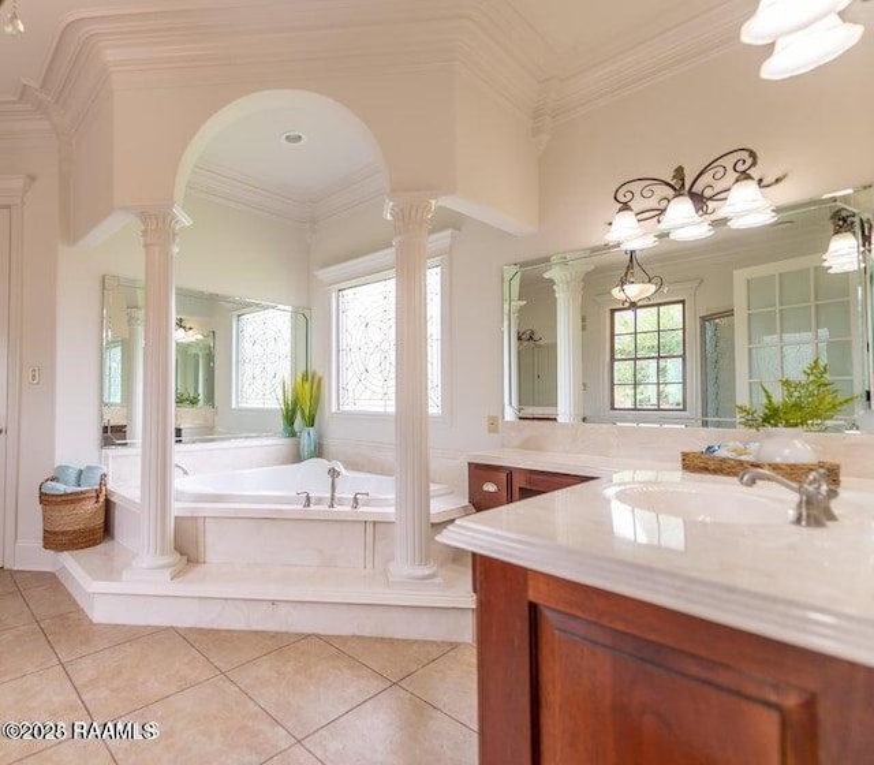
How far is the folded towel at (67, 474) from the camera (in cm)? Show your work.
Edges: (52, 475), (80, 475)
Actual size ≈ 16.7 cm
Apparent size = 80 - 52 = 28 px
Focal length ≈ 460 px
Distance from the camera = focal length * actual size / apparent size = 460 * 16.7 / 28 = 274.4 cm
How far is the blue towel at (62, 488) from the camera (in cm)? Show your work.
Edges: (40, 486), (79, 490)
Actual size ≈ 22.4 cm
Apparent size = sqrt((79 - 40)^2 + (490 - 486)^2) = 39 px
Distance from the camera = focal length * actual size / apparent size = 460 * 22.4 / 39 = 264.2 cm
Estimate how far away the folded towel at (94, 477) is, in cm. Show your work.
Edges: (80, 475), (105, 475)
Actual size ≈ 15.2 cm
Apparent size = 105 - 80 = 25 px
Distance from the camera = focal length * actual size / apparent size = 460 * 15.2 / 25 = 279.7 cm
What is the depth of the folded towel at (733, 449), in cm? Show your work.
Edges: (702, 449), (756, 451)
Actual size ≈ 20.7 cm
Apparent size = sqrt((756 - 702)^2 + (451 - 449)^2) = 54 px
Distance from the camera = focal length * actual size / apparent size = 460 * 20.7 / 54 = 176.3 cm
